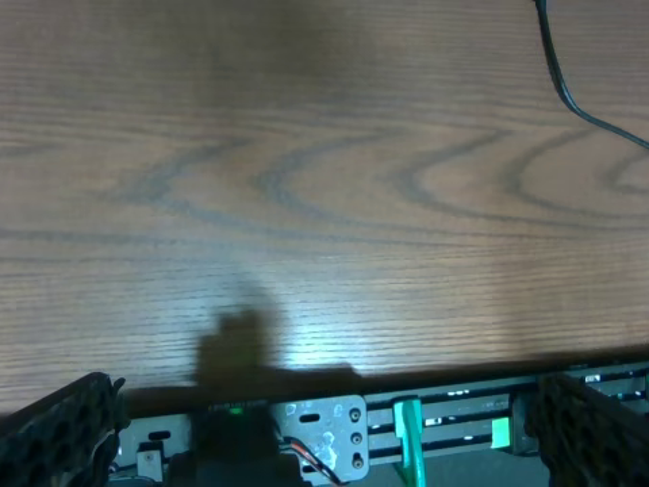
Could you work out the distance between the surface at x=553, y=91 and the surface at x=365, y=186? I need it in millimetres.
~185 mm

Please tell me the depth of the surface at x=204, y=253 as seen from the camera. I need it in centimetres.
~34.2 cm

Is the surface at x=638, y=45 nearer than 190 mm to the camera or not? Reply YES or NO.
NO

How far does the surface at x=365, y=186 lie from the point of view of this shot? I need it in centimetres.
~35.7 cm

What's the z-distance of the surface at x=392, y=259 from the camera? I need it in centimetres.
~36.5 cm

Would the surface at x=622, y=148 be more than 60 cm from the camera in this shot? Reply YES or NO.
NO

